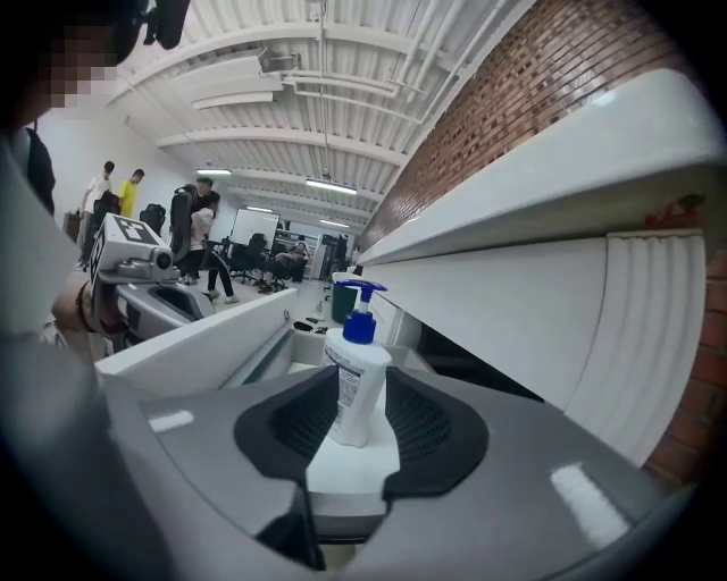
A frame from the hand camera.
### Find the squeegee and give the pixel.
This photo doesn't show any squeegee.

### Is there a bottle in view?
yes

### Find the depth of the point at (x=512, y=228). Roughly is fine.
around 9 centimetres

